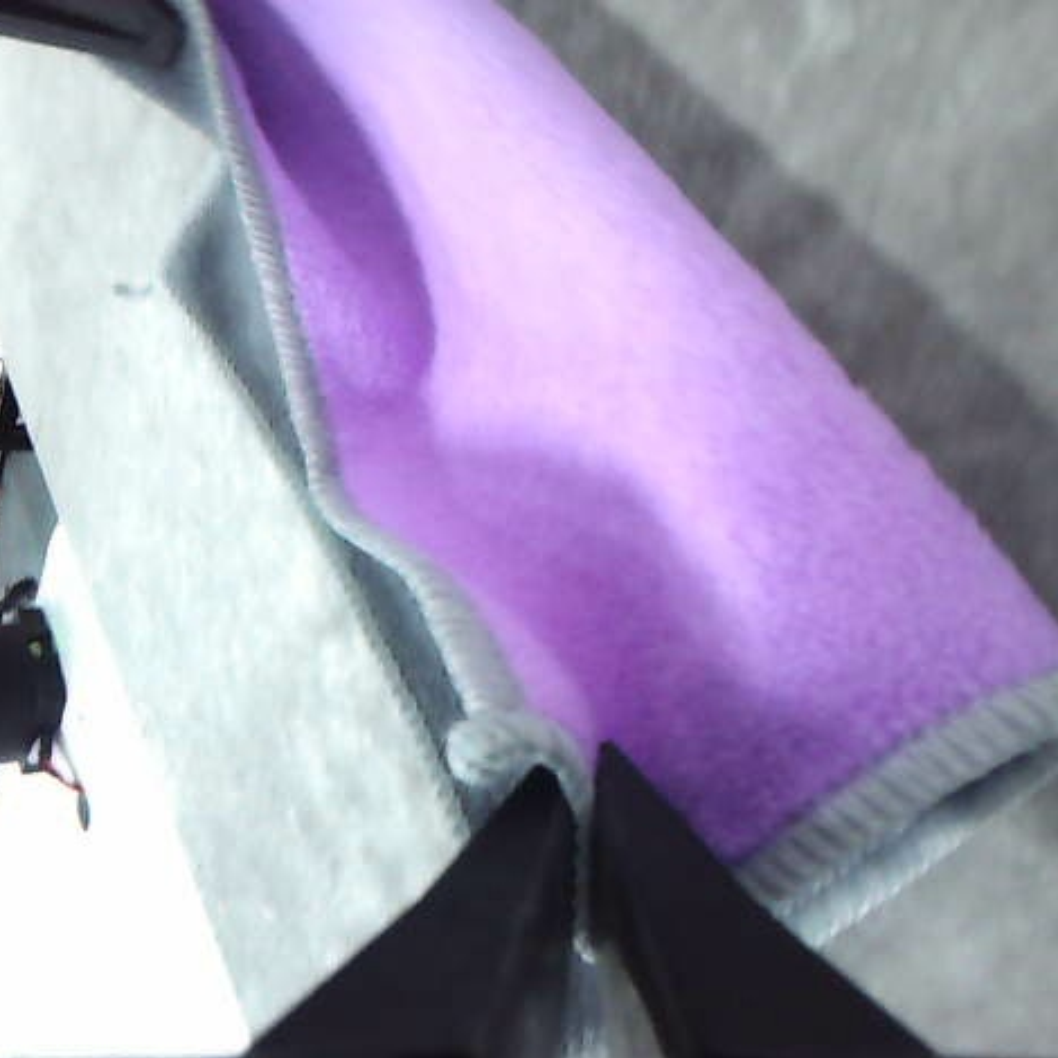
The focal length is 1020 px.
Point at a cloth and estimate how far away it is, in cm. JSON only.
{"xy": [667, 545], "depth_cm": 14.2}
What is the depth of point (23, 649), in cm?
42.3
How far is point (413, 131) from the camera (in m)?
0.183
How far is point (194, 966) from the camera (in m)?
0.330
